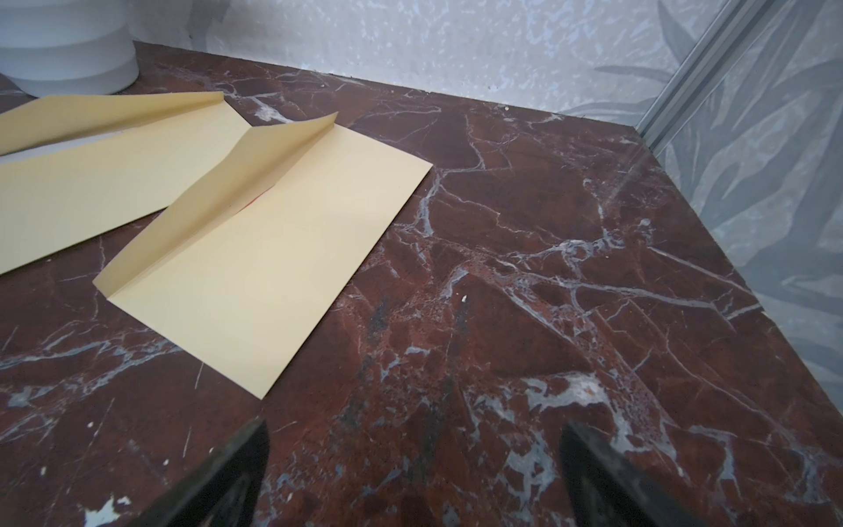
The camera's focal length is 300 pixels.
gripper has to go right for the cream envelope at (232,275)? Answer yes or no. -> No.
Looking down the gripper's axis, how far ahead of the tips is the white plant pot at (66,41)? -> Close to 215 mm.
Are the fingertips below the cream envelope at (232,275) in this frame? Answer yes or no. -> Yes.
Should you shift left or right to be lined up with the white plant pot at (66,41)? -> Going by the photo, left.
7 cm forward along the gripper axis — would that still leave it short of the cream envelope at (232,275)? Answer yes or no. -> Yes.
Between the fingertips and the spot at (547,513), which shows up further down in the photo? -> The spot at (547,513) is further down in the photo.
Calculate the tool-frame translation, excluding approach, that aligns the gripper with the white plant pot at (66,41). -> The gripper should go 274 mm left and 132 mm up.
